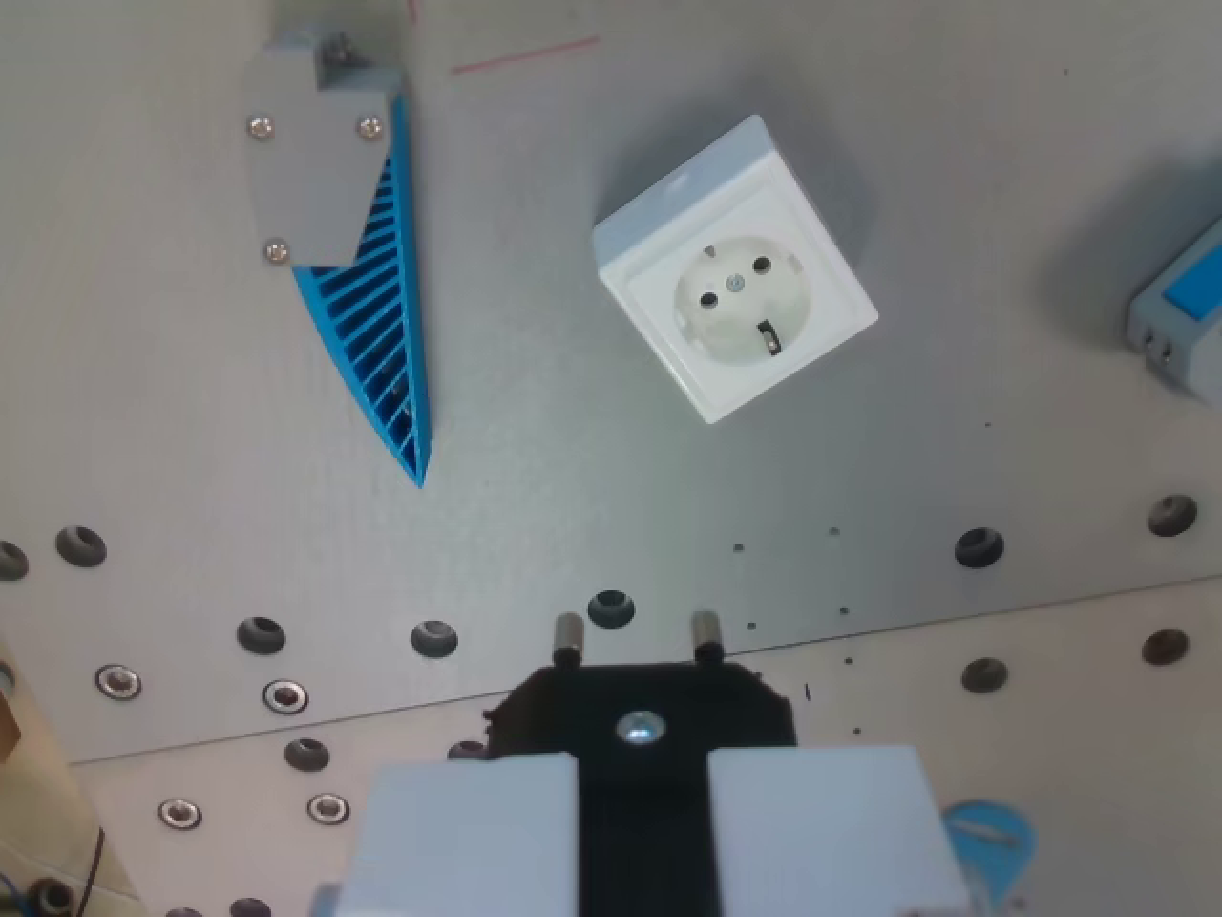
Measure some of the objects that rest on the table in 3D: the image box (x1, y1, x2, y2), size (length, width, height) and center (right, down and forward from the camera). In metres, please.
1. white power socket: [594, 117, 878, 422]; [0.062, 0.059, 0.051]; [0.036, -0.059, 0.355] m

